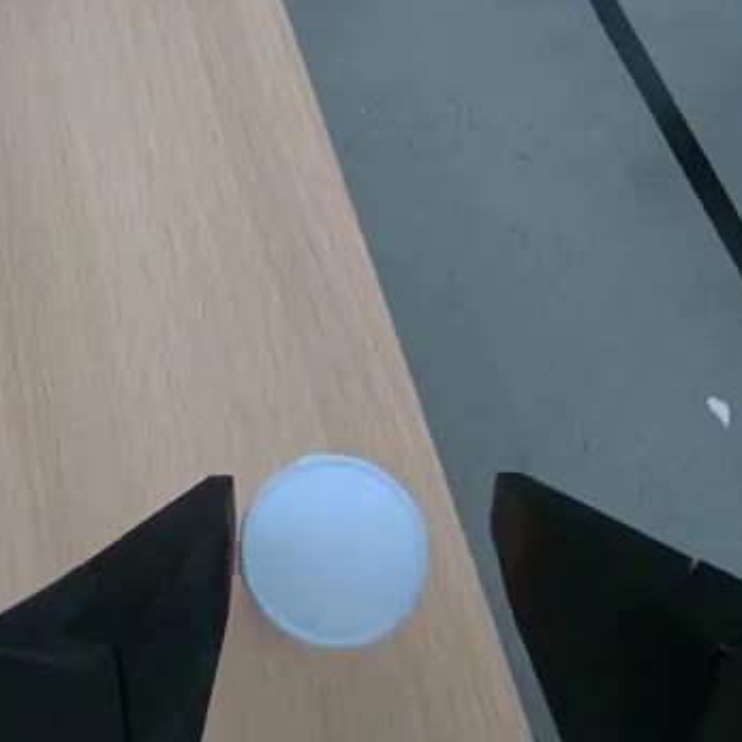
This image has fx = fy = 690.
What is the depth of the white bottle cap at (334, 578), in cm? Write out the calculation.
Real size: about 2.8 cm
Endpoints: (334, 454), (334, 646)
Size in pixels = 646 - 454 = 192 px
Distance = focal length * real size / size in pixels = 690 * 2.8 / 192 = 10.1 cm
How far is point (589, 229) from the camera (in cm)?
141.2
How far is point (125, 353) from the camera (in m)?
0.17
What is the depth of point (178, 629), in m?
0.07
